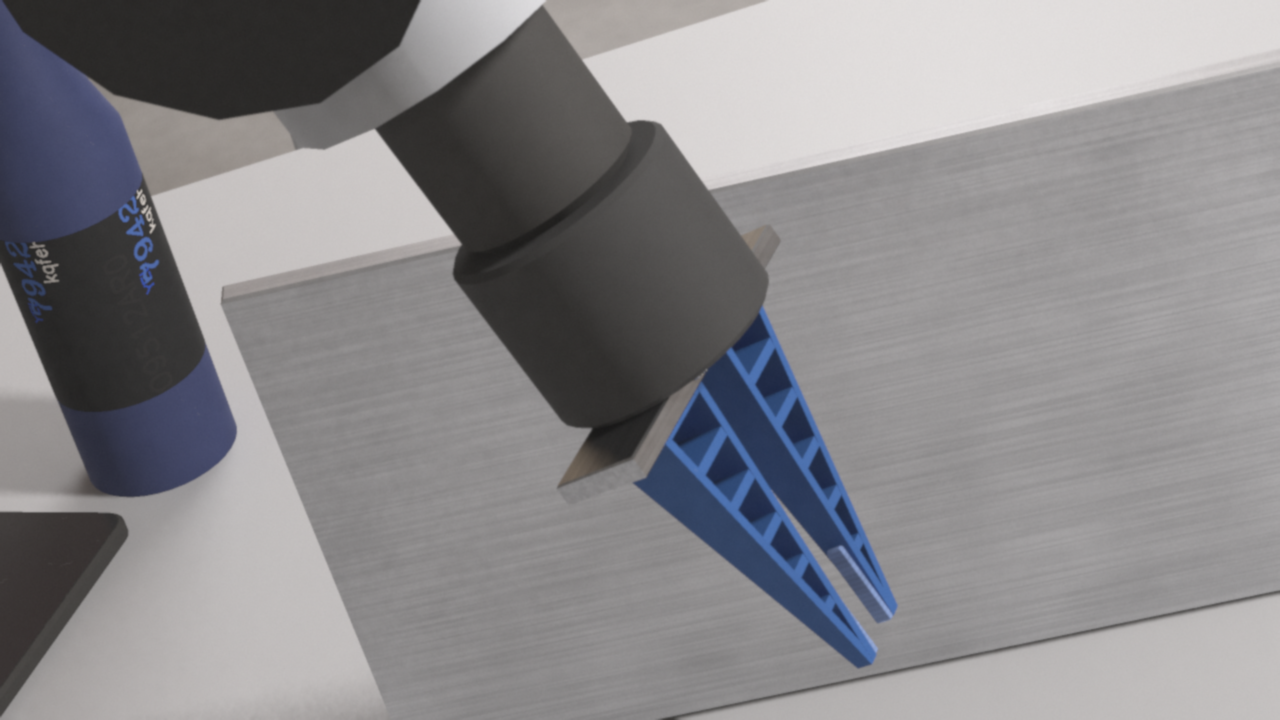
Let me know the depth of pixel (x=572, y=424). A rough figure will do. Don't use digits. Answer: Sixty-eight centimetres
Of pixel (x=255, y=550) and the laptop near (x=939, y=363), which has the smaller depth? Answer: The laptop near (x=939, y=363)
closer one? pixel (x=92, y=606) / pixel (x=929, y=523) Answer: Pixel (x=929, y=523)
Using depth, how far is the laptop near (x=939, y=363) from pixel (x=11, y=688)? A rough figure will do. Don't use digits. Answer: Thirty-seven centimetres
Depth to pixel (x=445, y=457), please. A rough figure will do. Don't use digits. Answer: Eighty-four centimetres
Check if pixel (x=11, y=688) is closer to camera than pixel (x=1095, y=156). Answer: No
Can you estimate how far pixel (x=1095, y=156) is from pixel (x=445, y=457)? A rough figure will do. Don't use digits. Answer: Twenty-one centimetres
